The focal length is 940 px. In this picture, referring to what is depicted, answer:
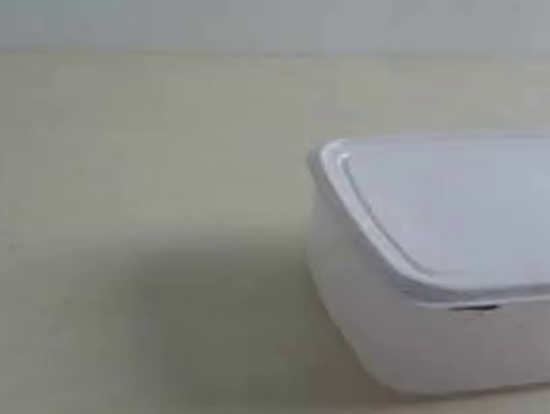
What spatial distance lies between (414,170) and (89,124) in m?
0.23

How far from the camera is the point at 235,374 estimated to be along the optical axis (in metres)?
0.41

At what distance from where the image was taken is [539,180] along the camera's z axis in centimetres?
46.4

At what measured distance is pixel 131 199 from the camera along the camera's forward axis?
1.722 feet

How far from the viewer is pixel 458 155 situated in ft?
1.56

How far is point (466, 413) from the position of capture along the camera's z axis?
1.329ft

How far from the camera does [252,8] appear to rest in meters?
0.69

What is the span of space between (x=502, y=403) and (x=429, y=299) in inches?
3.01

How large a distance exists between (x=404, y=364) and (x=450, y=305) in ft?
0.13

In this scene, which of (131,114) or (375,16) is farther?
(375,16)

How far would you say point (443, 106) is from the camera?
27.20 inches

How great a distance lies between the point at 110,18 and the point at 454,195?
32.3 cm

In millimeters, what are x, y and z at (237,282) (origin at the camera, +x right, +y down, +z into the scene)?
(-18, 37, 469)

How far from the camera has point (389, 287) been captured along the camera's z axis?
1.247ft

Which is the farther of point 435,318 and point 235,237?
point 235,237

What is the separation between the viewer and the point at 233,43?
70.3cm

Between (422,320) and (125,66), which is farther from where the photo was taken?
(125,66)

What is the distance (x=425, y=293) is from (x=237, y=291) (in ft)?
0.39

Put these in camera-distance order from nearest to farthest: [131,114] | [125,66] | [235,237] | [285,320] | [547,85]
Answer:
1. [285,320]
2. [235,237]
3. [131,114]
4. [125,66]
5. [547,85]

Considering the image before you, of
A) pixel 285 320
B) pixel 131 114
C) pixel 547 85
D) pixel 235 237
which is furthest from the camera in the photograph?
pixel 547 85

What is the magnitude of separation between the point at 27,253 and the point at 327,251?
5.69 inches

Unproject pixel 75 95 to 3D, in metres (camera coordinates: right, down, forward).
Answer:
(-0.126, -0.071, 0.625)

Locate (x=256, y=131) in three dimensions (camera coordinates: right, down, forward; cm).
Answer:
(-1.1, -4.8, 61.6)
